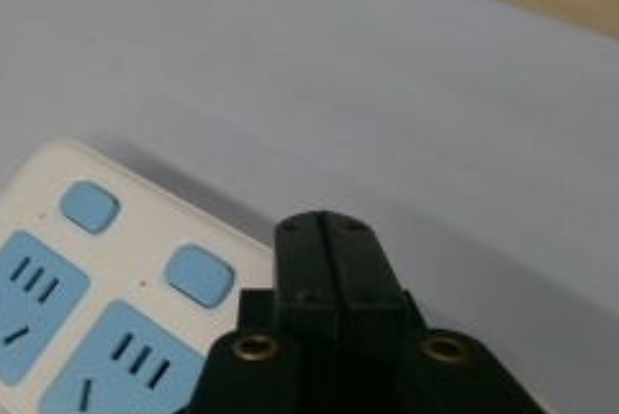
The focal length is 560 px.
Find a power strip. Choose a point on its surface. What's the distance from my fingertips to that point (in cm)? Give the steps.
Where the fingertips would meet: pixel (305, 248), depth ≈ 11.2 cm
Power strip: pixel (83, 299), depth ≈ 14.8 cm
Forward = object depth - fingertip depth = 14.8 - 11.2 = 3.6 cm
Right of the fingertips ≈ -5.6 cm
Down from the fingertips ≈ 1.6 cm
Distance = √(forward² + right² + down²) = √(3.6² + (-5.6)² + 1.6²) = 6.8 cm
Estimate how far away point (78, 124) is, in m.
0.214
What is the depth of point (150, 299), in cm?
14.3
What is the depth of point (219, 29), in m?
0.217
